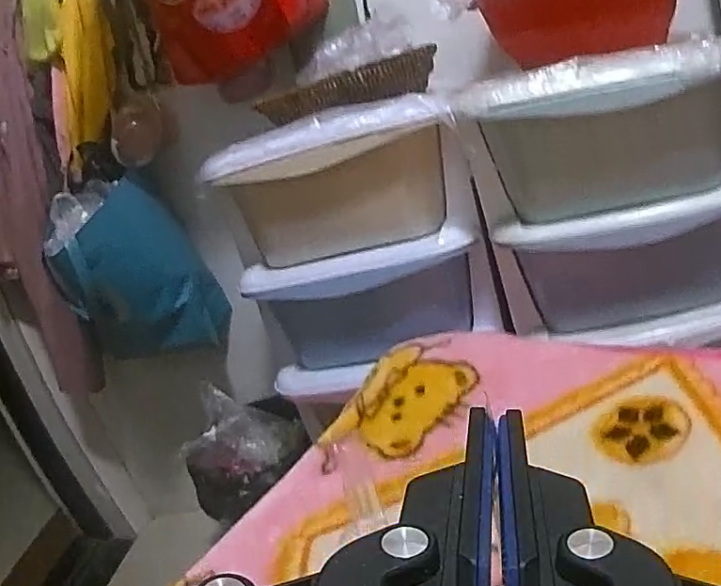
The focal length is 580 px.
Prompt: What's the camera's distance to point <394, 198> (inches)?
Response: 28.6 in.

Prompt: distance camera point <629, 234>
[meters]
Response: 0.605 m.

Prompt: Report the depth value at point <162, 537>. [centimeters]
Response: 146.0 cm.

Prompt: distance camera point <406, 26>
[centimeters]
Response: 71.4 cm.

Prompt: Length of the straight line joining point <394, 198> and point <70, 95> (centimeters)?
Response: 72.7 cm.

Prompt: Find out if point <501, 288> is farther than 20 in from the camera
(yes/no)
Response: Yes.

